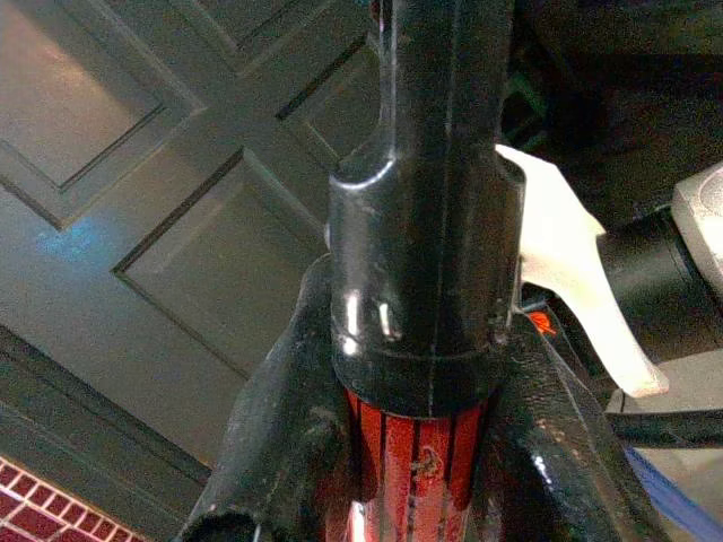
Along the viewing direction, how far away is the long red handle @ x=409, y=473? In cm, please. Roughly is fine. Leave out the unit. 7
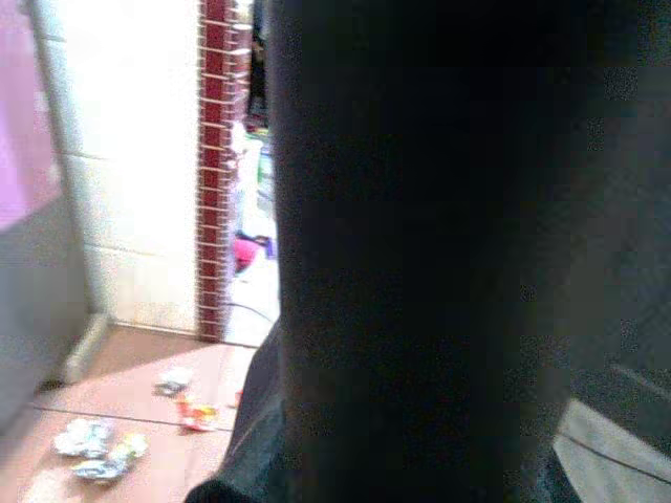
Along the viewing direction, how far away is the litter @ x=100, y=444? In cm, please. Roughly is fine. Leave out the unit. 91
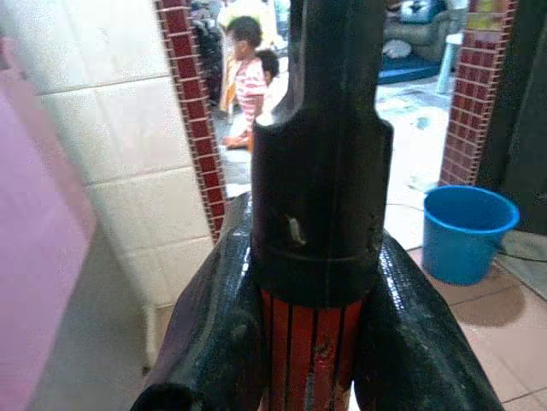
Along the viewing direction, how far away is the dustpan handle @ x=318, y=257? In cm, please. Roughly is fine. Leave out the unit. 6
